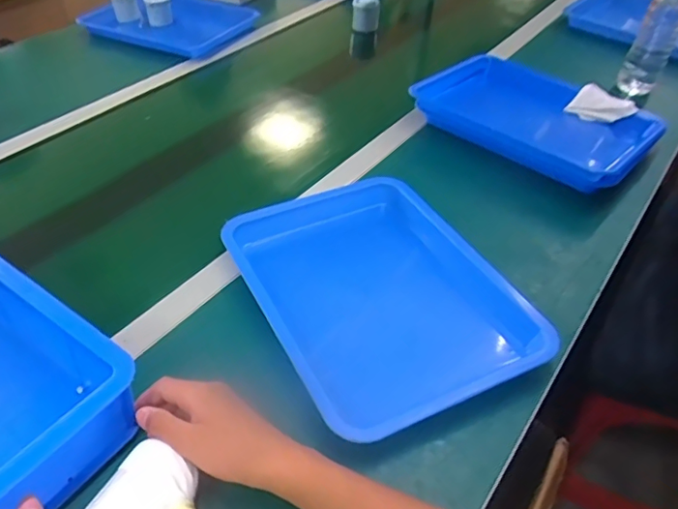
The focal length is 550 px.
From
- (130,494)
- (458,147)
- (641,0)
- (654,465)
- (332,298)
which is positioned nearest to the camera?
(130,494)

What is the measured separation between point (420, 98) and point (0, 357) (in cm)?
68.3

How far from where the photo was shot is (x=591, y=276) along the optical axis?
0.697 meters

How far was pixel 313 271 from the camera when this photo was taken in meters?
0.690

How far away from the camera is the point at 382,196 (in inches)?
29.42

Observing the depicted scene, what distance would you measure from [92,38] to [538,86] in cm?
92.5

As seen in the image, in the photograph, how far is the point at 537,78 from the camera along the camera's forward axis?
95.2 centimetres

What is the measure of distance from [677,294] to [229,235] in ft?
2.030

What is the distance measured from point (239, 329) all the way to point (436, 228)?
277mm

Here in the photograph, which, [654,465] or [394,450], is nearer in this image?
[394,450]

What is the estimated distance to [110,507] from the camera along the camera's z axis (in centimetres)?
39.9

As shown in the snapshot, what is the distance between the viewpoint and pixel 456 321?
62.4cm

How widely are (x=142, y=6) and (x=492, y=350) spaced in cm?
105.5

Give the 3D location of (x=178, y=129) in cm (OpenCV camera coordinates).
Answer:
(-63.9, -49.8, 215.2)

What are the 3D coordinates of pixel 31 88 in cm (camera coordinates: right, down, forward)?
(-67.7, -36.6, 116.9)

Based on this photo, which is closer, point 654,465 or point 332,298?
point 332,298

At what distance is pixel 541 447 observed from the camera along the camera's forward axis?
0.937m

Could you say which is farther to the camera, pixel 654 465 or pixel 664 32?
pixel 654 465

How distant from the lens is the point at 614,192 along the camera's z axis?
2.747ft

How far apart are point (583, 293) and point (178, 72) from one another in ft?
2.800

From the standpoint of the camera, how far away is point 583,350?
90.6cm

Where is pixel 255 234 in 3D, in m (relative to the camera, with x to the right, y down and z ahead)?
(-0.104, -0.025, 0.679)

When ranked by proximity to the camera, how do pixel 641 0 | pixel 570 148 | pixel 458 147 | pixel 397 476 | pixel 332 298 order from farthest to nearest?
pixel 641 0
pixel 570 148
pixel 458 147
pixel 332 298
pixel 397 476
